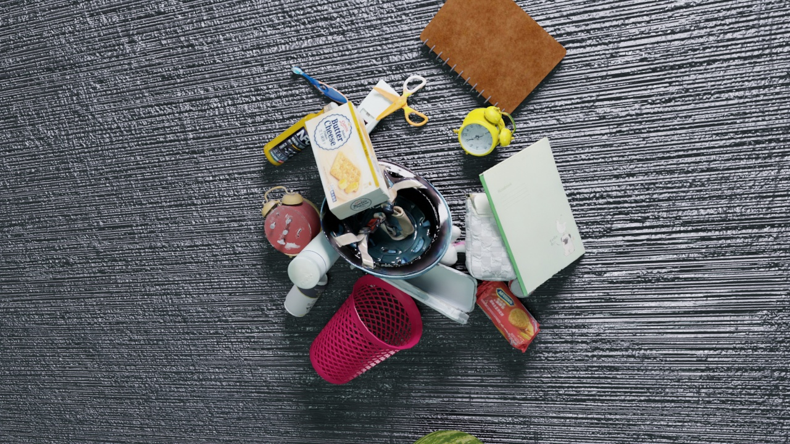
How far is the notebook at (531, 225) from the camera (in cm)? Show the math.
Edges: (513, 154), (557, 273)
Actual span parallel to the image plane ≈ 24.1 cm
Apparent span = √((557 − 513)² + (273 − 154)²) = 127 px
Focal length ≈ 570 px
Distance from the camera = focal length × actual span ÷ apparent span = 570 × 24.1 ÷ 127 = 108.2 cm
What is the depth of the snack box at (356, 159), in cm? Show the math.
Edges: (326, 111), (363, 211)
Actual span parallel to the image plane ≈ 20.3 cm
Apparent span = √((363 − 326)² + (211 − 111)²) = 107 px
Distance from the camera = focal length × actual span ÷ apparent span = 570 × 20.3 ÷ 107 = 108.1 cm
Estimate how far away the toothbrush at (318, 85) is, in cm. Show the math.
Edges: (291, 68), (346, 102)
Actual span parallel to the image plane ≈ 13.3 cm
Apparent span = √((346 − 291)² + (102 − 68)²) = 65 px
Distance from the camera = focal length × actual span ÷ apparent span = 570 × 13.3 ÷ 65 = 116.6 cm
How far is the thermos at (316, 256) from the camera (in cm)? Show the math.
Edges: (331, 245), (293, 283)
Actual span parallel to the image plane ≈ 11.1 cm
Apparent span = √((331 − 293)² + (283 − 245)²) = 54 px
Distance from the camera = focal length × actual span ÷ apparent span = 570 × 11.1 ÷ 54 = 117.2 cm
